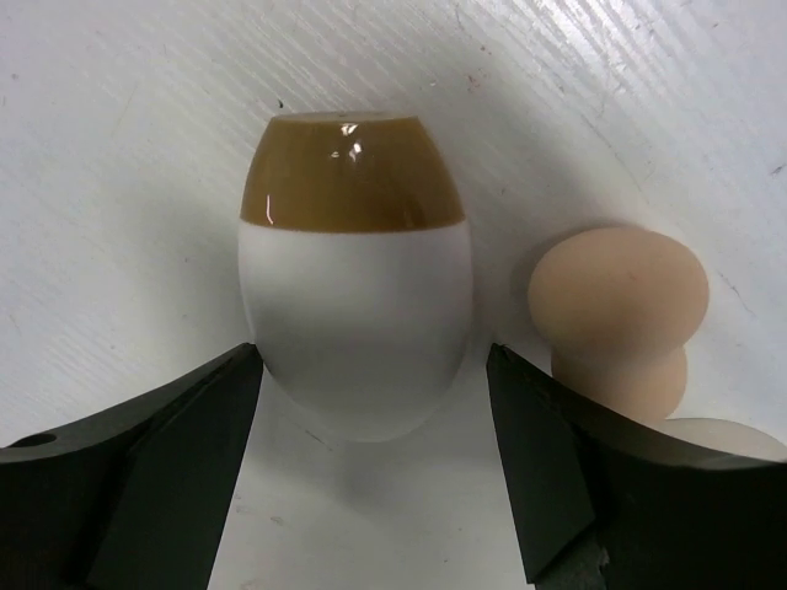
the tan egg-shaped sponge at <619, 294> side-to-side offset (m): 0.054 right
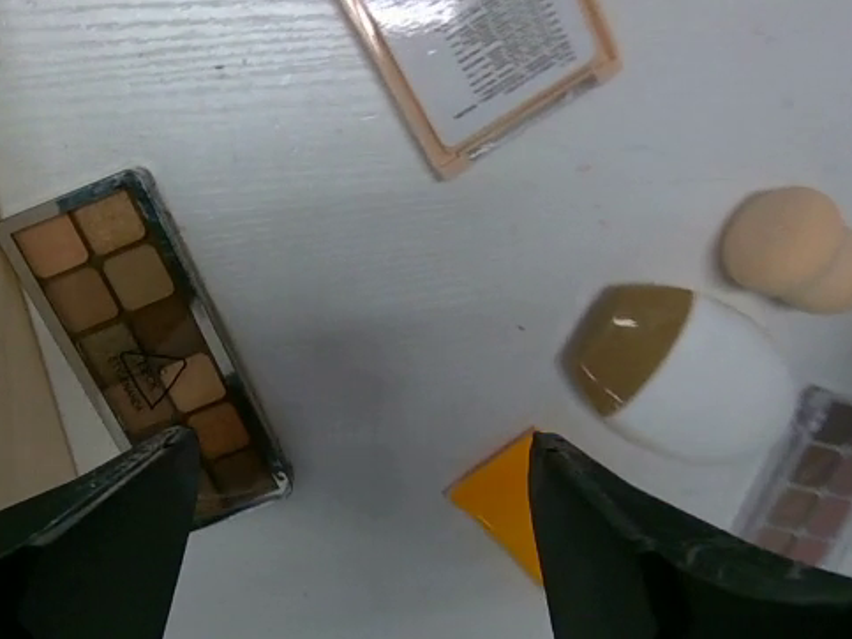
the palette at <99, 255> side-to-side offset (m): 0.091 left
